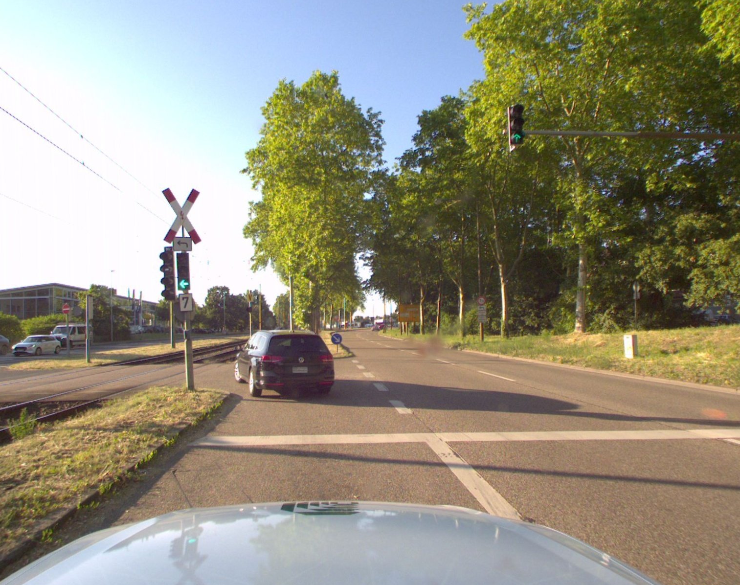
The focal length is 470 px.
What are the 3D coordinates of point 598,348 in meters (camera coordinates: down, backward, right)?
(2.38, -21.20, 9.42)

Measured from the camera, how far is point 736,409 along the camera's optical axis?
9076 mm

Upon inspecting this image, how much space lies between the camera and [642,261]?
25.1 m

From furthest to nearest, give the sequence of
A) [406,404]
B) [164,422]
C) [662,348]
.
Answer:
1. [662,348]
2. [406,404]
3. [164,422]

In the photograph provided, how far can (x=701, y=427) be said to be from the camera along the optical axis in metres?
7.46

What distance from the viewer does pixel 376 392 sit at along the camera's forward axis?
10.9 meters

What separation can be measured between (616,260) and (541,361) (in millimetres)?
14211

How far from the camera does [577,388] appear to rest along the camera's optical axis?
39.3 ft

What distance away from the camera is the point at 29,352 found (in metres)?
30.9

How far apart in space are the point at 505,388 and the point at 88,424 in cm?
921

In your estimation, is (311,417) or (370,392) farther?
(370,392)

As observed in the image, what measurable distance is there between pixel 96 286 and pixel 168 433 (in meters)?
69.1

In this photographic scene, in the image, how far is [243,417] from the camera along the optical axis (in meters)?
7.82

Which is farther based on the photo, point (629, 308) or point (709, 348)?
point (629, 308)

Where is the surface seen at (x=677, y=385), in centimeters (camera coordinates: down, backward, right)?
(233, -1274, 752)

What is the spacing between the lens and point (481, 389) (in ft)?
38.5

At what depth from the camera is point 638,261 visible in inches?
993

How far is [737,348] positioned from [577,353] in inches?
197

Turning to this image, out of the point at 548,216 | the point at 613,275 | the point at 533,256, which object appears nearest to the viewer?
the point at 613,275

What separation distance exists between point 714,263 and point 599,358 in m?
10.3

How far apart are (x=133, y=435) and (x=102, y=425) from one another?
3.74 ft

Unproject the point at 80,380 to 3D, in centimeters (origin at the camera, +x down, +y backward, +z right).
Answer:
(272, -1382, -918)

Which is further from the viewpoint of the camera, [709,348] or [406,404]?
[709,348]
